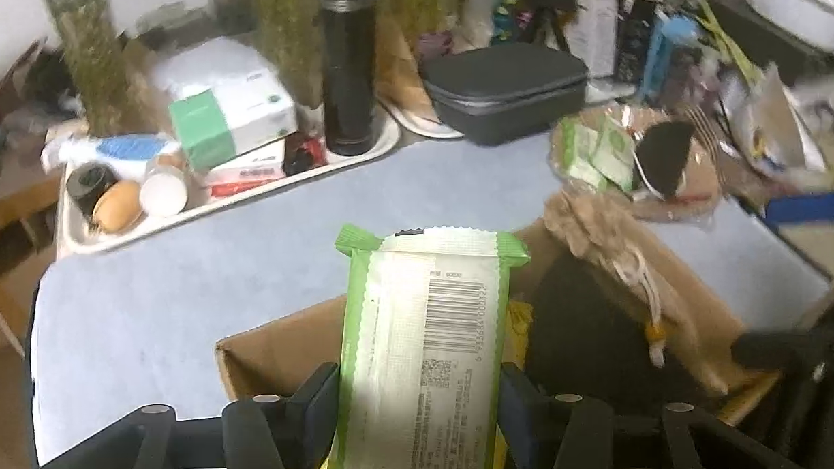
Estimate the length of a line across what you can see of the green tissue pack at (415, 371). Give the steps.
Real span ≈ 4.5 cm
Edges: (340, 367), (500, 376)
Span in the image = √((500 - 340)² + (376 - 367)²) = 160 px
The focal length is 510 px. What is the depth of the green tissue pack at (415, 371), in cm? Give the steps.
Depth = focal length · real span / span in the image = 510 · 4.5 / 160 = 14.3 cm
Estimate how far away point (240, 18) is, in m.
0.854
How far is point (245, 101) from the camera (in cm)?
52.2
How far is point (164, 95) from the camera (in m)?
0.551
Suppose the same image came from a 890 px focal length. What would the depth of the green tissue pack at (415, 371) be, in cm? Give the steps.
Depth = focal length · real span / span in the image = 890 · 4.5 / 160 = 25.0 cm
